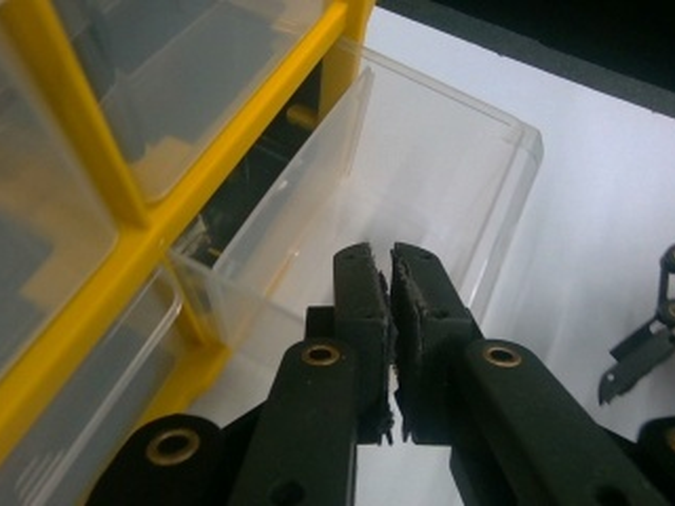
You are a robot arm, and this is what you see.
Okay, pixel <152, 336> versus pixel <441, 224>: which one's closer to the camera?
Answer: Pixel <152, 336>
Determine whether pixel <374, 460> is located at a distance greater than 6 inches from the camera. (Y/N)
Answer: Y
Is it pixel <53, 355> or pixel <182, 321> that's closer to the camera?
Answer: Pixel <53, 355>
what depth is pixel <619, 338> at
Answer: 10.1 inches
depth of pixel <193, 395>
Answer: 7.9 inches
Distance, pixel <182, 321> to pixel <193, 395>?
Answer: 1.7 inches
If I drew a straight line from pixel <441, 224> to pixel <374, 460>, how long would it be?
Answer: 5.2 inches
